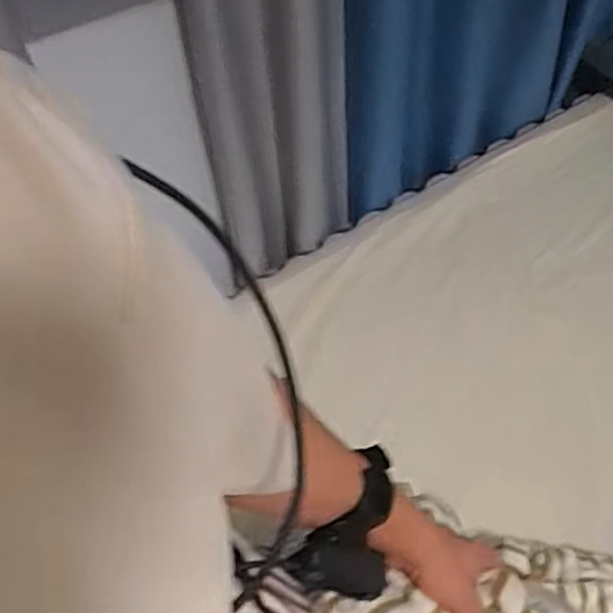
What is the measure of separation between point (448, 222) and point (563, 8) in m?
0.510

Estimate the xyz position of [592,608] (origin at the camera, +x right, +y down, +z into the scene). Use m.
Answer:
(0.345, 0.363, 0.839)

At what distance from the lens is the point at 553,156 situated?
4.835ft

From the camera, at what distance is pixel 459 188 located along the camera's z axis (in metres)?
1.461

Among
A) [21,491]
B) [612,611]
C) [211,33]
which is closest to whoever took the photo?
[21,491]

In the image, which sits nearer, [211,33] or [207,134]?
[211,33]

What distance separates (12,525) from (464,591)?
457mm

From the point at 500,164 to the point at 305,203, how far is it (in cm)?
42.5

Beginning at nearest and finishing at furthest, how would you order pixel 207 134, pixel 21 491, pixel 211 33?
pixel 21 491
pixel 211 33
pixel 207 134

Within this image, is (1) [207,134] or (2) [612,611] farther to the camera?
(1) [207,134]

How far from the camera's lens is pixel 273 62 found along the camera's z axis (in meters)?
1.170

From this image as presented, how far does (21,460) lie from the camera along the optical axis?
0.620 ft

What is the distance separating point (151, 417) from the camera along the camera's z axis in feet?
0.752

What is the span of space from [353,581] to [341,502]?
57 mm

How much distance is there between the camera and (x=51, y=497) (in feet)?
0.654

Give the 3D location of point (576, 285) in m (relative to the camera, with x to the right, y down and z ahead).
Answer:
(0.524, -0.042, 1.328)

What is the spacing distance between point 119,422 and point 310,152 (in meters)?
1.209

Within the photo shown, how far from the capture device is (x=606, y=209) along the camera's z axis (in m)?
1.390

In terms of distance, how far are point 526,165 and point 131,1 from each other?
85.2cm

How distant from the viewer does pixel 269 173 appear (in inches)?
56.11

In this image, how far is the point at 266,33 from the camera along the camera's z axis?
109.8 cm

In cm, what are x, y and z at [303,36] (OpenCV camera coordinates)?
(-0.2, -42.9, 112.0)

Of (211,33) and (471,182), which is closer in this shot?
(211,33)
